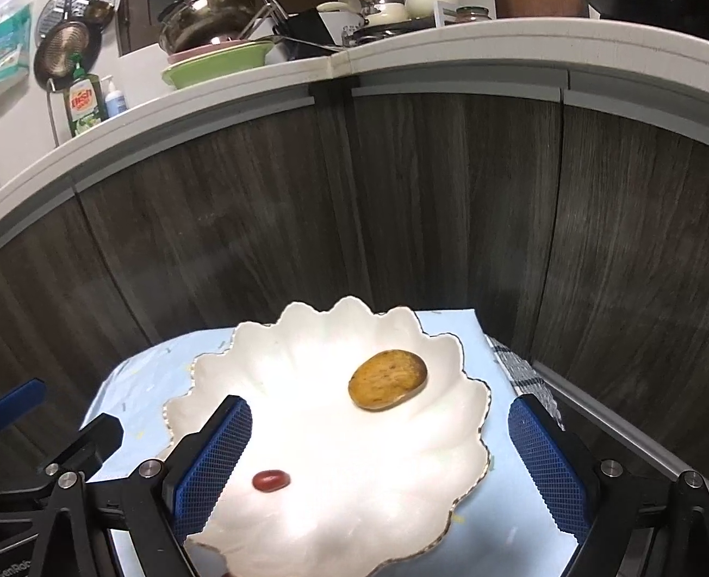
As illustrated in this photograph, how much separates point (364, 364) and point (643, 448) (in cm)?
35.3

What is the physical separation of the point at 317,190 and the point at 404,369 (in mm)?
377

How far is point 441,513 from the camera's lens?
0.593 ft

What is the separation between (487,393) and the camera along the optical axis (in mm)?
230

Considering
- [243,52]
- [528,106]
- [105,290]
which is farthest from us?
[243,52]

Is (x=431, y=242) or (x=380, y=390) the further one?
(x=431, y=242)

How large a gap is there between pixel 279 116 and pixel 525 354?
1.635 feet

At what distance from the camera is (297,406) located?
1.085 ft

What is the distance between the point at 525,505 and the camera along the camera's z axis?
20.0 cm

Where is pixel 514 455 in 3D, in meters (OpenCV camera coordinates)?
(0.137, 0.145, 0.241)

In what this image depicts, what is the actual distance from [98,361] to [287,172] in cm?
46.4

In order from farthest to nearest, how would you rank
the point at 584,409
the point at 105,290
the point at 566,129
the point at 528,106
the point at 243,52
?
the point at 243,52
the point at 105,290
the point at 584,409
the point at 528,106
the point at 566,129

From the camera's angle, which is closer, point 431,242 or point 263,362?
point 263,362

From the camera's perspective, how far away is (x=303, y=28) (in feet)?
2.472

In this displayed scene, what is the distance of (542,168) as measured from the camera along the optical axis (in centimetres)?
26.6

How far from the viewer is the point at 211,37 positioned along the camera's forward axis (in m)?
0.589

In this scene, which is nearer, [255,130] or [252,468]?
[252,468]

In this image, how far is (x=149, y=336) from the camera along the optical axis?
494 mm

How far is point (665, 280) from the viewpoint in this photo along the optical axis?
0.627ft

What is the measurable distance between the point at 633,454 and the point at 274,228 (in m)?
0.631

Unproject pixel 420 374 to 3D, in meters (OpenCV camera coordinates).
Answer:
(0.059, 0.078, 0.293)

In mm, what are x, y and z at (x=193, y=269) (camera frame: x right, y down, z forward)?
(-262, -33, 498)

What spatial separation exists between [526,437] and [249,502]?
0.257m
